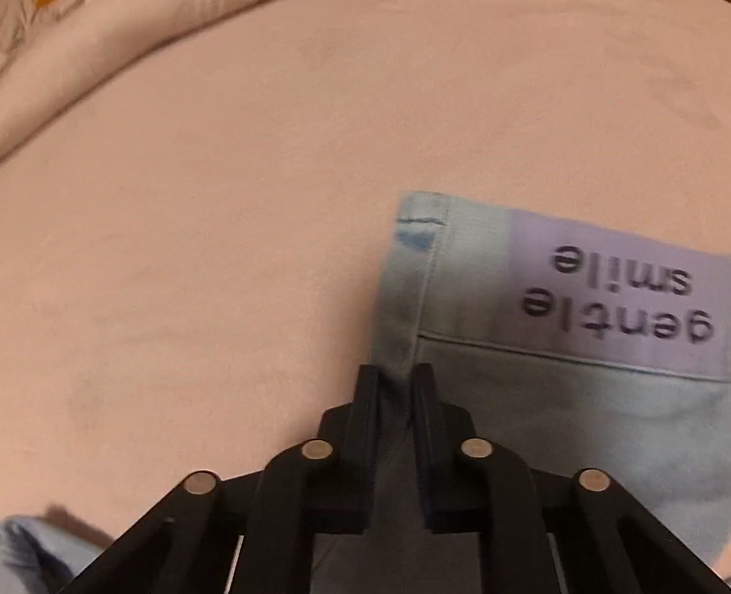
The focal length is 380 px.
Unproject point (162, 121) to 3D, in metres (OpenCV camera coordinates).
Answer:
(-0.134, -0.110, 0.202)

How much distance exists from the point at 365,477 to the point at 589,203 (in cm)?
12.4

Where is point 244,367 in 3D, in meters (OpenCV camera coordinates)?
(-0.046, 0.027, 0.137)

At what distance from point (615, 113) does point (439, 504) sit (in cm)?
17.7

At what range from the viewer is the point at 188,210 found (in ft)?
0.555

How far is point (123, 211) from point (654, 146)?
0.277 m

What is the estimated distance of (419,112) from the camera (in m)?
0.157

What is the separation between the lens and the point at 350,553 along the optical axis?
11.0 cm

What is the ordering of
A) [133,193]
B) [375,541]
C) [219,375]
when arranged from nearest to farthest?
[375,541] < [219,375] < [133,193]

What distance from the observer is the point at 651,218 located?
117 millimetres

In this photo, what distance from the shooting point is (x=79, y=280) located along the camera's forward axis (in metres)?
0.175

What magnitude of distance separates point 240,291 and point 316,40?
0.161 metres

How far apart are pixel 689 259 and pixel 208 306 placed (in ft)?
0.643

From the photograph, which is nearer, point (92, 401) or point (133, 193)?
point (92, 401)

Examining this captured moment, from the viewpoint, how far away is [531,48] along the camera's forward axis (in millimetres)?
158

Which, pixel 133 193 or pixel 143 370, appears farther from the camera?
pixel 133 193

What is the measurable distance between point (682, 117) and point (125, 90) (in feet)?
1.258

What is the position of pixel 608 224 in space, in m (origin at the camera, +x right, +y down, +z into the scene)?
(0.092, -0.027, 0.122)

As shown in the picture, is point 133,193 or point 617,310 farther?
point 133,193

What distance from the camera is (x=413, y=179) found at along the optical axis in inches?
5.76

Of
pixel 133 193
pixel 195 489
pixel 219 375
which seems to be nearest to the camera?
pixel 195 489

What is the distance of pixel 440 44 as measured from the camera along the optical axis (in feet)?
0.560

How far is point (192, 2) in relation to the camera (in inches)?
7.64
